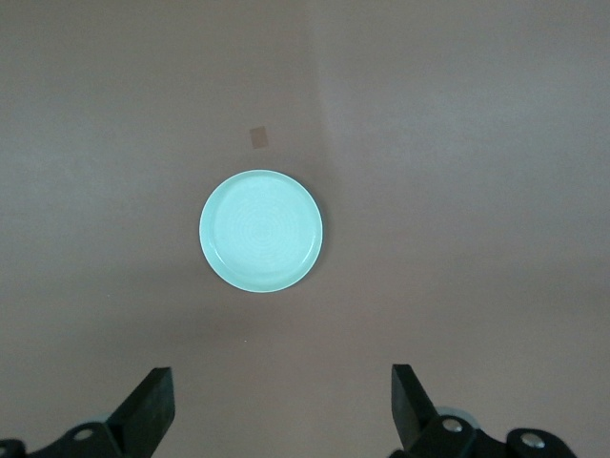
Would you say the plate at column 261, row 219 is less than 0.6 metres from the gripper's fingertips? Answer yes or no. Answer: yes
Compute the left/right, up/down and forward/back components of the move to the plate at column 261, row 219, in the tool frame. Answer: 0.061 metres left, 0.047 metres up, 0.404 metres forward
